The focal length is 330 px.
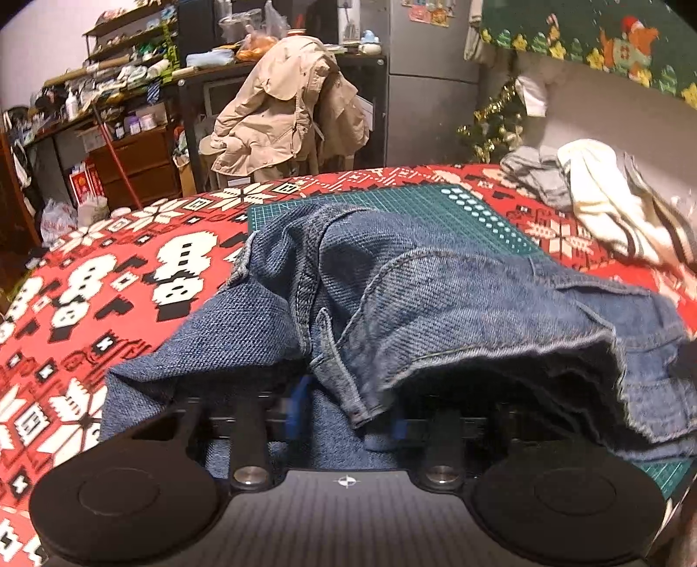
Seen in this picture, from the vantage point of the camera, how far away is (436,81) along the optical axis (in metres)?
1.271

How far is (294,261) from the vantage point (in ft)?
0.447

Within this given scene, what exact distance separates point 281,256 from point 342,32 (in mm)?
2063

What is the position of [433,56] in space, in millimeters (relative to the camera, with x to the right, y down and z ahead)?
(406, -1186, 1173)

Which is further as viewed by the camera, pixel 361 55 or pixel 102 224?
pixel 361 55

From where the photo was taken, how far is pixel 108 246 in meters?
0.330

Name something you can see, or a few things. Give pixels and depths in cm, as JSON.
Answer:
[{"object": "green cutting mat", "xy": [435, 204], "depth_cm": 38.0}, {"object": "red patterned tablecloth", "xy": [130, 271], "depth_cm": 28.4}]

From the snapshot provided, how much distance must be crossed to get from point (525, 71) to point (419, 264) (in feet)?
4.865

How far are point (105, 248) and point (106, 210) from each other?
156.3 cm

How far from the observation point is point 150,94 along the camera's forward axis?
1.106 meters

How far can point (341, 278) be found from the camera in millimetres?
125

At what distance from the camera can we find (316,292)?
0.446ft

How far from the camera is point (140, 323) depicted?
228 millimetres

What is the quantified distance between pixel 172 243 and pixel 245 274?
257mm

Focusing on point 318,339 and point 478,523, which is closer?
point 478,523

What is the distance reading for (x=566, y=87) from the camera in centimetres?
85.9

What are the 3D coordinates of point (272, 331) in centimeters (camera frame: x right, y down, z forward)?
(-2.8, 0.9, 11.7)

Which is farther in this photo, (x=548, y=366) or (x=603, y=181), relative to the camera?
(x=603, y=181)
